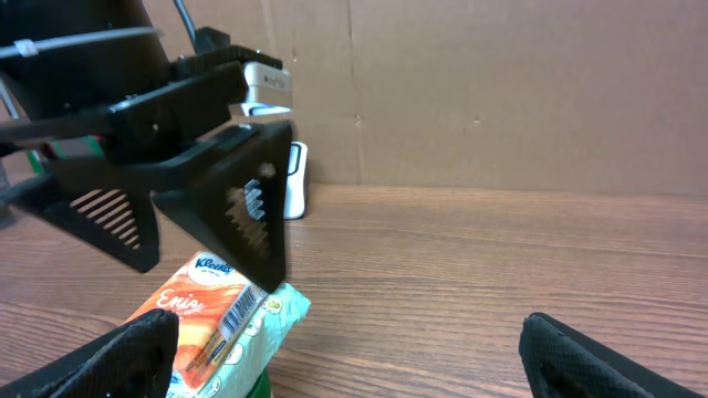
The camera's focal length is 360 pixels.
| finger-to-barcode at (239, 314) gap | 12.1 centimetres |
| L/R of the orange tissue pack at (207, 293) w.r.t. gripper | left |
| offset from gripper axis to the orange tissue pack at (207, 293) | left by 8.0 centimetres, then down by 6.0 centimetres |
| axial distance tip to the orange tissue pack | 8.6 centimetres |
